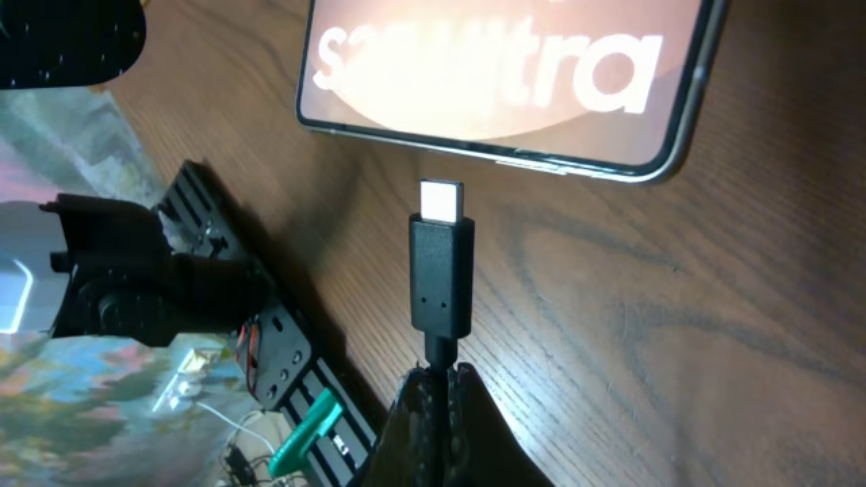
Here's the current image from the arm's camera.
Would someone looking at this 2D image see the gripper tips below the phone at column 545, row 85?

yes

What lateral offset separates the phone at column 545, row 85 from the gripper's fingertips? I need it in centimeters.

right 1.8

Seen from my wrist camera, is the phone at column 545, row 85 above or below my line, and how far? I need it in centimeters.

up 6.5

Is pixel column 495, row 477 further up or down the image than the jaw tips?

down

